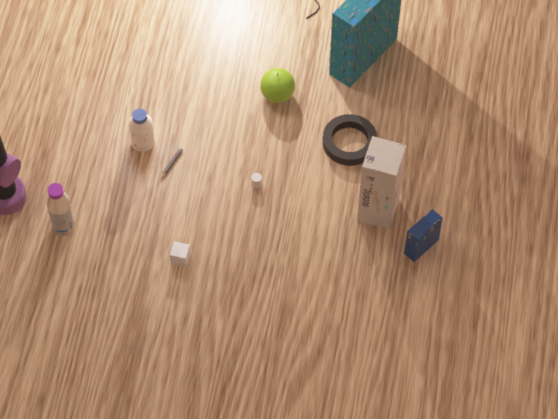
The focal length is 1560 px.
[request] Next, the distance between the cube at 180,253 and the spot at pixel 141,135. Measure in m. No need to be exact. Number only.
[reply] 0.3
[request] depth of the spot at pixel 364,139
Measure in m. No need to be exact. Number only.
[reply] 3.3
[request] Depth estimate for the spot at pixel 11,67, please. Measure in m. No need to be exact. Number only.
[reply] 3.4
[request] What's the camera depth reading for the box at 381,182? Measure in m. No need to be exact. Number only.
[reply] 3.0
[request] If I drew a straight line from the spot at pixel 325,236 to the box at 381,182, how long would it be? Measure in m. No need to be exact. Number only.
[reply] 0.2
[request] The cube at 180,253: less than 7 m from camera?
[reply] Yes
